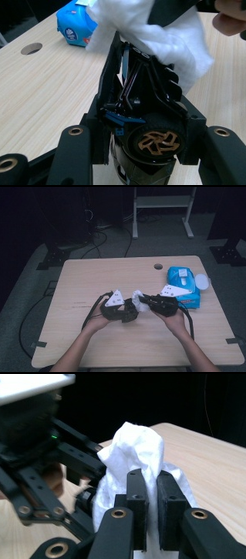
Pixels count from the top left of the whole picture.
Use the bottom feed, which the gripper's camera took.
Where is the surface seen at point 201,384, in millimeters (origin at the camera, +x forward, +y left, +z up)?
(1343, -575, 599)

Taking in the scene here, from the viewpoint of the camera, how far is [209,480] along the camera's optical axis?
1.165 ft

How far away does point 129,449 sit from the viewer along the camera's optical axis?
112 millimetres

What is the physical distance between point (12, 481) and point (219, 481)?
341 mm

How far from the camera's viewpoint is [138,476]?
0.095 metres

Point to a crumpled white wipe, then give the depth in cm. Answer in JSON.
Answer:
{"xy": [136, 453], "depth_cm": 10.8}

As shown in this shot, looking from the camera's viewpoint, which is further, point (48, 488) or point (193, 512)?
point (48, 488)

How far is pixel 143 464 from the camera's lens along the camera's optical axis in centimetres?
10.3

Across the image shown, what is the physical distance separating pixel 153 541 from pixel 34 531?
269mm

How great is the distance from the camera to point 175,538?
0.245 feet

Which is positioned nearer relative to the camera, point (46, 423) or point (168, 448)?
point (46, 423)

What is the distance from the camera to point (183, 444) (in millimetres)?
498

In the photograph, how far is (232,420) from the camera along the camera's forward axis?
138.8cm

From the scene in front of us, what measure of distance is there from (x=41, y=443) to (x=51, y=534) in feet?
0.606

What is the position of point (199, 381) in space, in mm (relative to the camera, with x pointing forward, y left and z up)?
(1338, -560, 621)

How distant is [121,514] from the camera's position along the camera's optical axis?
0.069m

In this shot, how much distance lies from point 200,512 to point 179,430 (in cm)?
56.1

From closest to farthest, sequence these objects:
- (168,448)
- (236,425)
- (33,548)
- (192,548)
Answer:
1. (192,548)
2. (33,548)
3. (168,448)
4. (236,425)
